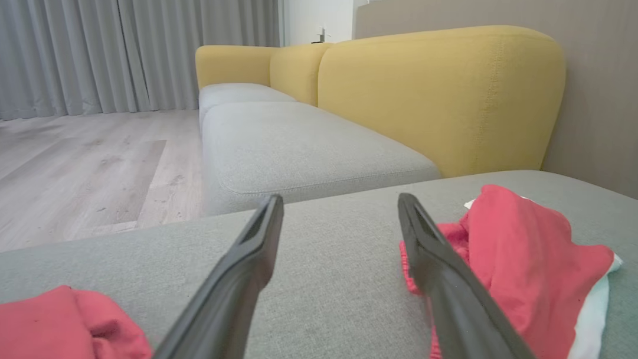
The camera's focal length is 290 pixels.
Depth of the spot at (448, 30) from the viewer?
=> Roughly 81.9cm from the viewpoint.
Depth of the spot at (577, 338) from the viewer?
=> Roughly 19.6cm from the viewpoint.
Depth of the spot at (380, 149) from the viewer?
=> Roughly 77.4cm from the viewpoint.
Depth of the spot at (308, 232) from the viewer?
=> Roughly 34.8cm from the viewpoint.
